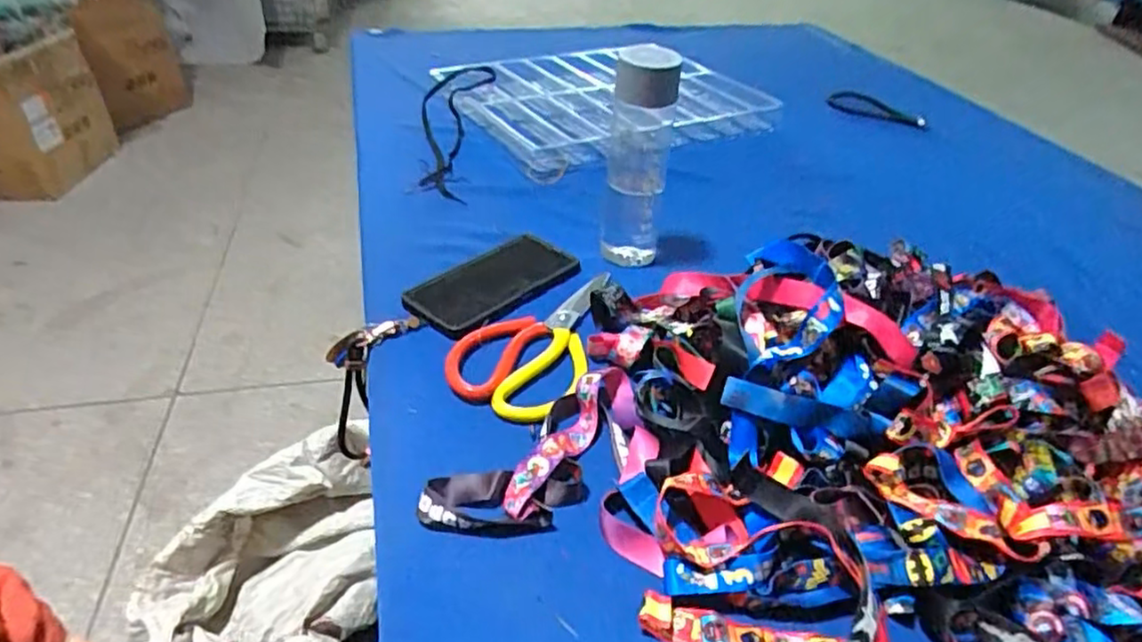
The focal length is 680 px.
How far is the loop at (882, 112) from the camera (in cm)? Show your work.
Edges: (825, 99), (926, 121)
Actual span ≈ 16.6 cm
Span in pixels = √((926 - 825)² + (121 - 99)²) = 103 px
Distance = focal length × actual span / span in pixels = 680 × 16.6 / 103 = 109.6 cm
